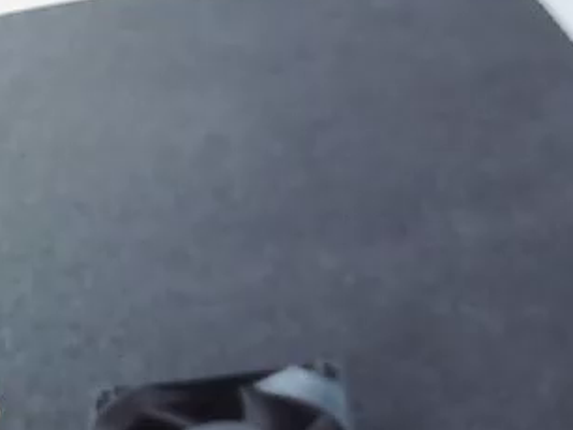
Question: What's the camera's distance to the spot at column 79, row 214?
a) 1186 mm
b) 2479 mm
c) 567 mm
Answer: c

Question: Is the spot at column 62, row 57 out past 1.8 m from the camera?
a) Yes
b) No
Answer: b

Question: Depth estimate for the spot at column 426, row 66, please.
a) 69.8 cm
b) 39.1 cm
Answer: a

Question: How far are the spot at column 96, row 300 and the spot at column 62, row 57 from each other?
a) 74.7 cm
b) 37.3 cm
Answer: b

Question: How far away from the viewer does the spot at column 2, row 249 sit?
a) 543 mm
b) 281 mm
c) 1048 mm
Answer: a

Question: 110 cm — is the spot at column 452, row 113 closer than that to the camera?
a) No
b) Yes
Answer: b

